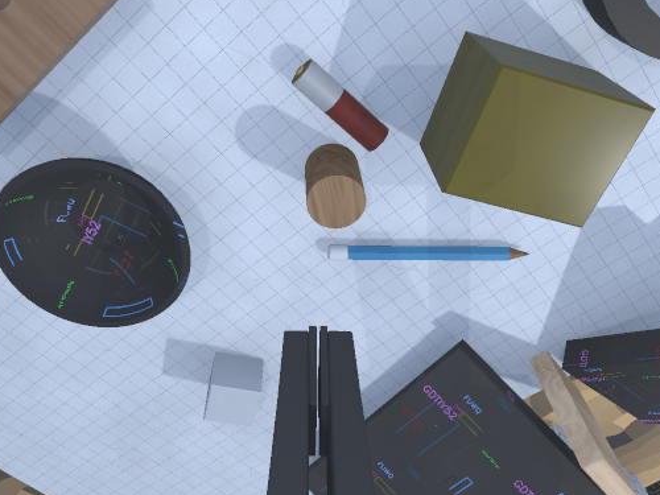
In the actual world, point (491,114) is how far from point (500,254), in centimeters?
11.2
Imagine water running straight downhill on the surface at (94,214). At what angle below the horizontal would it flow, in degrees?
0
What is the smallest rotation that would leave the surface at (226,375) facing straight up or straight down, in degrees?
90
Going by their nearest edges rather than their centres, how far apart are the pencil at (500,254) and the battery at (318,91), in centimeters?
5.7
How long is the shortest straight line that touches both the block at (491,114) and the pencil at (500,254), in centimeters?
4.2
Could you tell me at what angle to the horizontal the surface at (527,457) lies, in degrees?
30
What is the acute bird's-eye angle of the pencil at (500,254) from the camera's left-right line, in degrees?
3
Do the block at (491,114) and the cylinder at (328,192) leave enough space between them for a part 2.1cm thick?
yes
